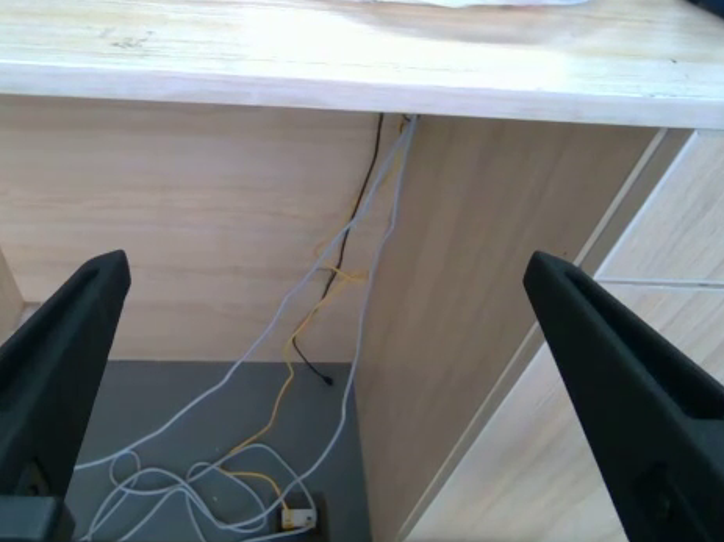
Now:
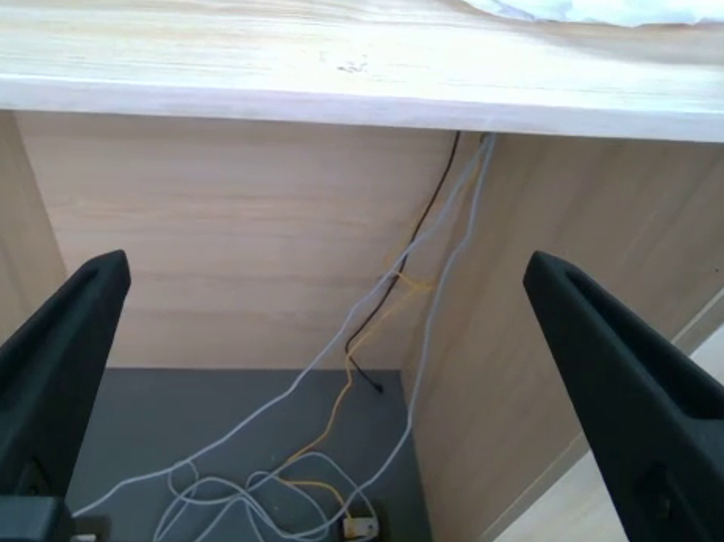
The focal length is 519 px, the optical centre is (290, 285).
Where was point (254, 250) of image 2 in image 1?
[189, 241]
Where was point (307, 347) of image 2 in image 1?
[255, 339]
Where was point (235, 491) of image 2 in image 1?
[175, 481]
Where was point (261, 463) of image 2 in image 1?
[204, 454]
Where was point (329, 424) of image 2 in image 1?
[274, 416]
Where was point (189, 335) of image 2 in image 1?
[136, 326]
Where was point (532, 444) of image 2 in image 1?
[439, 433]
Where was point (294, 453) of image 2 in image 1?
[238, 445]
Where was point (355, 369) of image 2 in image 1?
[302, 362]
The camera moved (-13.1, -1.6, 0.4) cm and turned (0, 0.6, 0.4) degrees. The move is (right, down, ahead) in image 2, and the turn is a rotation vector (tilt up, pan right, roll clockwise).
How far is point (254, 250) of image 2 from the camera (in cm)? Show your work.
In image 1: (189, 241)
Lens distortion: small
Corrected for the turn = (189, 241) rotated by (0, -0.6, -0.4) degrees = (183, 242)
Disparity in x = 183 - 254 = -71 px
Pixels from centre = 183 - 290 = -107 px
Depth = (focal length * move right - pixels from centre * move ahead) / disparity = (519 * (-13.1) - (-107) * 0.4) / (-71) = (-6798.9 - (-42.8)) / (-71) = -6756.1 / (-71) = 95.2 cm
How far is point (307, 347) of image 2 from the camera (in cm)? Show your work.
In image 1: (255, 339)
Lens distortion: small
Corrected for the turn = (255, 339) rotated by (0, -0.6, -0.4) degrees = (250, 339)
Disparity in x = 250 - 307 = -57 px
Pixels from centre = 250 - 290 = -40 px
Depth = (focal length * move right - pixels from centre * move ahead) / disparity = (519 * (-13.1) - (-40) * 0.4) / (-57) = (-6798.9 - (-16)) / (-57) = -6782.9 / (-57) = 119.0 cm
